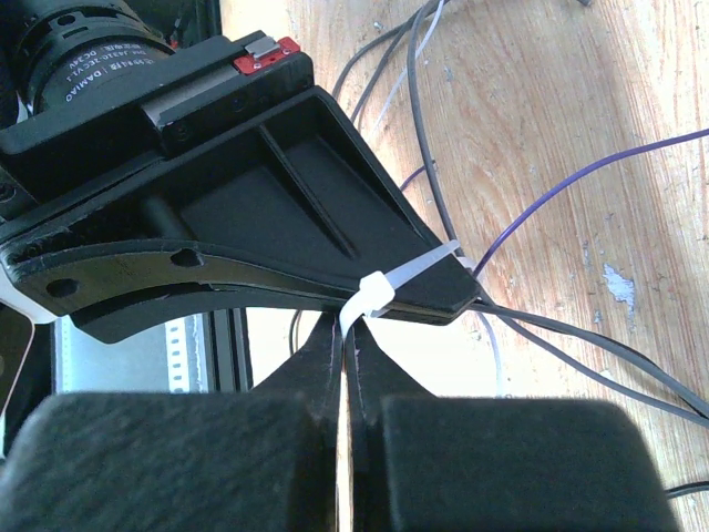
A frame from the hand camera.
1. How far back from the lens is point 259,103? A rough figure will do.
approx. 13 cm
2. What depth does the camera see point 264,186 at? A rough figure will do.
approx. 13 cm
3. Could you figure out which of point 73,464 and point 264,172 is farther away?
point 264,172
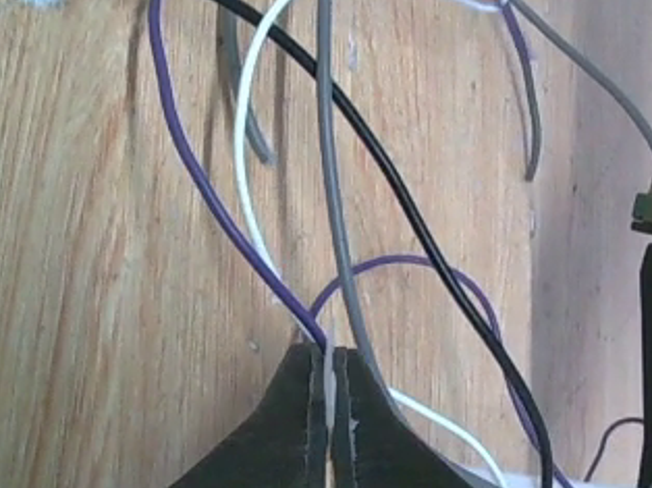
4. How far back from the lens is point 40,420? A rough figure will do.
approx. 13 cm
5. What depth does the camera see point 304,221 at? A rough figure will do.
approx. 18 cm
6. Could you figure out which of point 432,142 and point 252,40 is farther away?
point 432,142
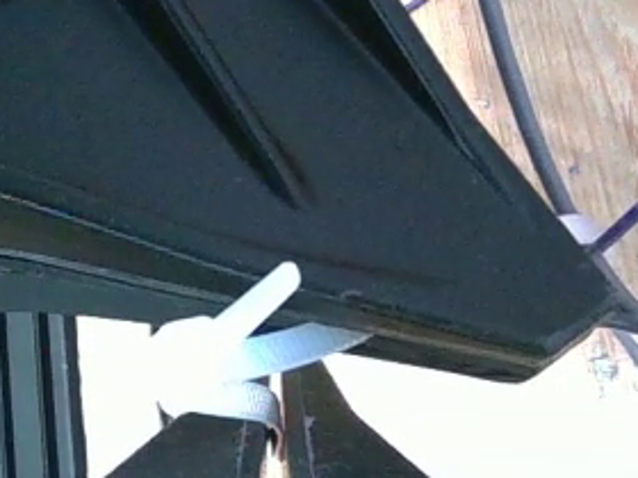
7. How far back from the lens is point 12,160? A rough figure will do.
approx. 10 cm
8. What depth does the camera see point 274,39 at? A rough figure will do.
approx. 11 cm
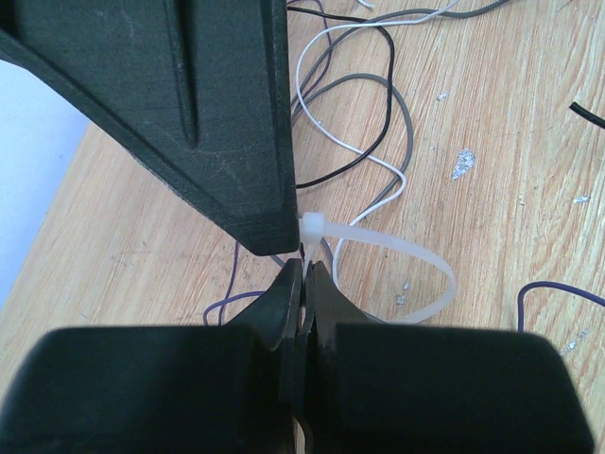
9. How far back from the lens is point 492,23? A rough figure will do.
approx. 21 cm
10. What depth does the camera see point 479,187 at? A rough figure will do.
approx. 18 cm
